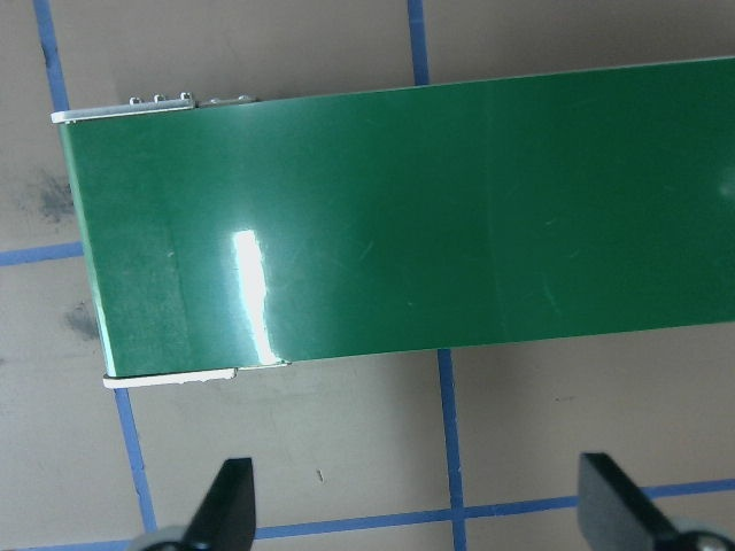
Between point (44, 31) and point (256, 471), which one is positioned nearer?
point (44, 31)

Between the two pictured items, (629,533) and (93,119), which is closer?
(629,533)

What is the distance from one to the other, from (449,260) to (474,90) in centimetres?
9.5

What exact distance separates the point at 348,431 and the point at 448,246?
17.6cm

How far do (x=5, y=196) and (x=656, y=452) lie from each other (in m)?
0.51

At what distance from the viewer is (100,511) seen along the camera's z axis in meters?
0.41

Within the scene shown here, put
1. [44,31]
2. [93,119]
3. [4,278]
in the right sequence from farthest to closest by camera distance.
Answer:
[4,278]
[44,31]
[93,119]

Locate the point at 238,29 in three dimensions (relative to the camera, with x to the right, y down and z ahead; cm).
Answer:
(-8.9, -16.0, 34.8)

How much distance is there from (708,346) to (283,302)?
311 millimetres

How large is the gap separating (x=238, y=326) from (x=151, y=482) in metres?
0.18

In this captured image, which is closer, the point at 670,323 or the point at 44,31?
the point at 670,323

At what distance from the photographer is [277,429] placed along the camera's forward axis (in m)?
0.40

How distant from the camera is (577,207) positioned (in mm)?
302

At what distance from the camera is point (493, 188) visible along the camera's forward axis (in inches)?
11.82

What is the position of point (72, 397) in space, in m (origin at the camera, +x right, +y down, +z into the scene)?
(-0.224, 0.094, 0.395)

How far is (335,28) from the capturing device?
34.8 centimetres

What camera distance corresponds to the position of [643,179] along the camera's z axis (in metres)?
0.30

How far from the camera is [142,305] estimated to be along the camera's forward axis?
1.023ft

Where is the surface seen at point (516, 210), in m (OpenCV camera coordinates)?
(0.081, -0.035, 0.302)

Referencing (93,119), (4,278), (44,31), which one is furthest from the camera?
(4,278)

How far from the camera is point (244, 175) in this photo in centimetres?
29.9

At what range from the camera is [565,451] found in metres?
0.40

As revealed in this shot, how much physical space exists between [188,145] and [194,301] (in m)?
0.09
